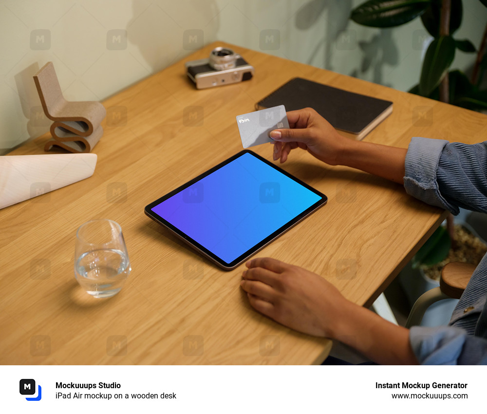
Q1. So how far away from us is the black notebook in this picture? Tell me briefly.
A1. Depth: 132.2 centimeters.

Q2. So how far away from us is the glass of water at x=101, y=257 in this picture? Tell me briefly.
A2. Depth: 101.0 centimeters.

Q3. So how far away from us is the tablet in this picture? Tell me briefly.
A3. Depth: 110.2 centimeters.

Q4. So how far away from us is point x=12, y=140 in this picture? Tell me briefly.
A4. Depth: 125.8 centimeters.

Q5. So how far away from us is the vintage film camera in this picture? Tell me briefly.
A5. Depth: 141.5 centimeters.

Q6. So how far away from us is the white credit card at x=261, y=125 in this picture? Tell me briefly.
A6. Depth: 116.4 centimeters.

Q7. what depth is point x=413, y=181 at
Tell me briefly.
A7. The depth is 113.3 centimeters.

